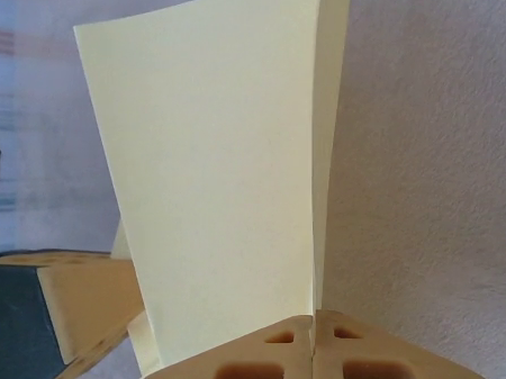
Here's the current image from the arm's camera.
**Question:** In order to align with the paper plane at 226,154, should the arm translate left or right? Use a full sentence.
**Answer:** To reach the paper plane at 226,154, the hand has to go left.

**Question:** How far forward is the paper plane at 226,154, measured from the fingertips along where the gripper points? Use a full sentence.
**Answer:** The approach depth from the fingertips to the paper plane at 226,154 is about 7.5 centimetres.

